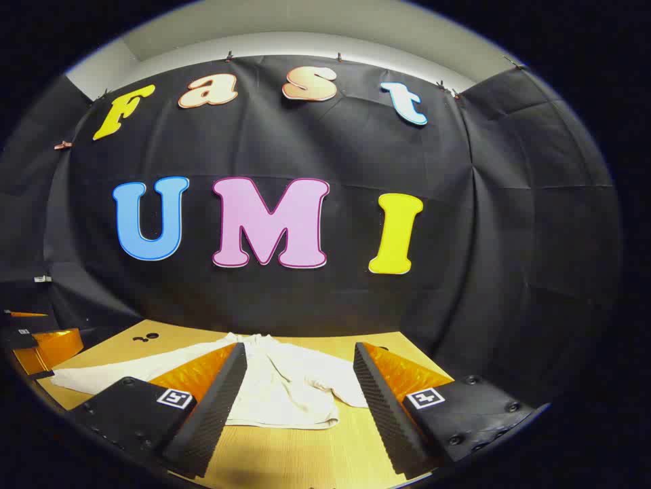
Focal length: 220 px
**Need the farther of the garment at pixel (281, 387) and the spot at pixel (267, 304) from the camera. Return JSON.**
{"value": "spot at pixel (267, 304)"}

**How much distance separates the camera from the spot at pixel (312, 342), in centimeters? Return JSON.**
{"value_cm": 70.3}

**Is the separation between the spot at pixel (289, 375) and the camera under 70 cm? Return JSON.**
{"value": true}

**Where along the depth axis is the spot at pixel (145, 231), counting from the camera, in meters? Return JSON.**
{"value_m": 0.526}

